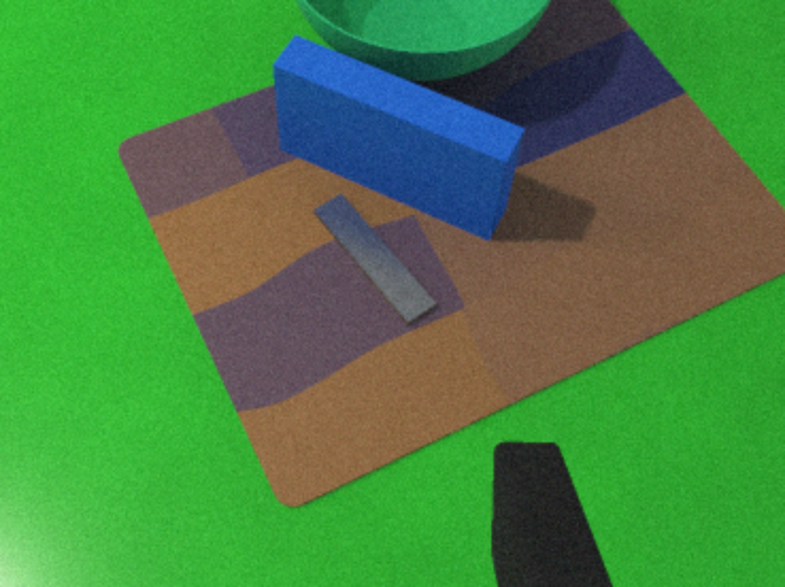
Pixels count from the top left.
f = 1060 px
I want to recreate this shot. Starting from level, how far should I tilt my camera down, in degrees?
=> Approximately 61 deg
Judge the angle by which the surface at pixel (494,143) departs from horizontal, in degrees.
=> Approximately 1 deg
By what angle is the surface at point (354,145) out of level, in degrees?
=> Approximately 90 deg
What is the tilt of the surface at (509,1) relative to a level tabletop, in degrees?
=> Approximately 49 deg
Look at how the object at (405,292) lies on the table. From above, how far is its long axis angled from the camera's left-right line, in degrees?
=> Approximately 53 deg
